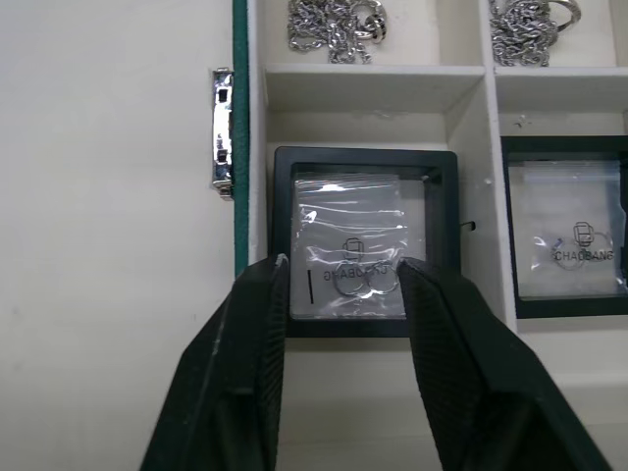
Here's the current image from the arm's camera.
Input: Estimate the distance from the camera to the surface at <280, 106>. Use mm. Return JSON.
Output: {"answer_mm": 142}
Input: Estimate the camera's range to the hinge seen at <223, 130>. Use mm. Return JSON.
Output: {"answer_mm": 148}
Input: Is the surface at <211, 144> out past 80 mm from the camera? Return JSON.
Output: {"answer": true}
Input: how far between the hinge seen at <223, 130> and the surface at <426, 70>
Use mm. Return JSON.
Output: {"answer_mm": 77}
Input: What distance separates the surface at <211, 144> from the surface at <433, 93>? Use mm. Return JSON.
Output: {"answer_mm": 86}
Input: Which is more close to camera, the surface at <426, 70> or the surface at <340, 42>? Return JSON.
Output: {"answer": "surface at <426, 70>"}
